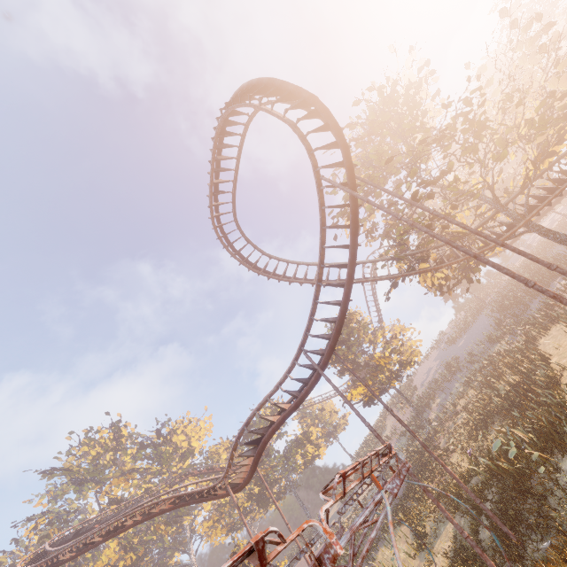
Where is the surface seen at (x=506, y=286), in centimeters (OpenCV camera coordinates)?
(3893, 54, 4953)

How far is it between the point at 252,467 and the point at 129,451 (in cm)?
5454

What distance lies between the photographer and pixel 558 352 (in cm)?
1864

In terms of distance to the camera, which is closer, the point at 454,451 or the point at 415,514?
the point at 415,514

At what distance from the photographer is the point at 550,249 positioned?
4431 cm

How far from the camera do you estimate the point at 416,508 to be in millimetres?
19641

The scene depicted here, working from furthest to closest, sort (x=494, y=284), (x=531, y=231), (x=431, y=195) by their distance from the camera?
(x=494, y=284) > (x=531, y=231) > (x=431, y=195)

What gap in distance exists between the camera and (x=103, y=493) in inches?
1859

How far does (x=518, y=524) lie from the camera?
971 centimetres

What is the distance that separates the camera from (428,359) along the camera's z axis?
6178 centimetres

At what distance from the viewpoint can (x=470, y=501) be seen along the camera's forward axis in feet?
43.3

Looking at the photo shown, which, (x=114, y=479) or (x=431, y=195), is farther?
(x=114, y=479)

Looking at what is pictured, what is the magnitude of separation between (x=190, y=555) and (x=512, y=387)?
5464 centimetres

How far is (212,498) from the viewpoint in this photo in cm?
1928

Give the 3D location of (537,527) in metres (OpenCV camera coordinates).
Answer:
(8.38, 8.06, 9.36)

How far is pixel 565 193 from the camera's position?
2980 centimetres

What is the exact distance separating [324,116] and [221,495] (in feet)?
75.8

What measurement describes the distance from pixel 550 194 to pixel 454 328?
49688 millimetres

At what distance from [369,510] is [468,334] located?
54.1 m

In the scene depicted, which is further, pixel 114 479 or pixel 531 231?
pixel 114 479

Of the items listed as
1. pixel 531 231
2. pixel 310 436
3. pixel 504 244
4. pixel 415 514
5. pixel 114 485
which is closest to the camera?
pixel 504 244

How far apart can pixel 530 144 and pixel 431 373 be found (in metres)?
44.3

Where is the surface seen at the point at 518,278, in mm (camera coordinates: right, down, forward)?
(6031, -125, 7270)
